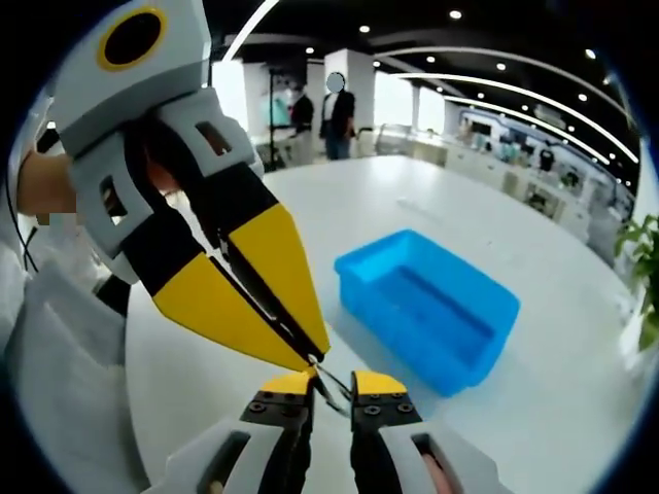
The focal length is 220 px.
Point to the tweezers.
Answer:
(322,386)

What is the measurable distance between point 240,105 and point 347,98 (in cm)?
205.5

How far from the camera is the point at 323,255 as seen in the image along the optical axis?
1.037 feet

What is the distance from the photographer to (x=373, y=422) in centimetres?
6.1

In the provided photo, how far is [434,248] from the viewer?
9.71 inches

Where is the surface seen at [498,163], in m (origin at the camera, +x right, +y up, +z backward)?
(1.818, 1.093, -1.676)

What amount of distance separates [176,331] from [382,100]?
490.6cm

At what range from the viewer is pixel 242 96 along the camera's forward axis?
2677 mm

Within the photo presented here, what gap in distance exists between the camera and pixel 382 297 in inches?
7.18

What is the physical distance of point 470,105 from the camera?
3.349 metres

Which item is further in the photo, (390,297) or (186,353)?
(390,297)

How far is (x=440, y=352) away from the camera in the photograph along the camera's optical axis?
14.2 centimetres

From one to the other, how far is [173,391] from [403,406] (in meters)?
0.208

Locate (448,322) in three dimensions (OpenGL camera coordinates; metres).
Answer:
(0.130, -0.066, -0.212)

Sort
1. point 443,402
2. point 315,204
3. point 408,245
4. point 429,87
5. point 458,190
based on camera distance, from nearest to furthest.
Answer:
point 443,402 < point 408,245 < point 315,204 < point 458,190 < point 429,87

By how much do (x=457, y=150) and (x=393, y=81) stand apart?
111.90 inches

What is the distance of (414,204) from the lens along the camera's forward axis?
479 millimetres

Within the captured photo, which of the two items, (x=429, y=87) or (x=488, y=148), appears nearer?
(x=488, y=148)
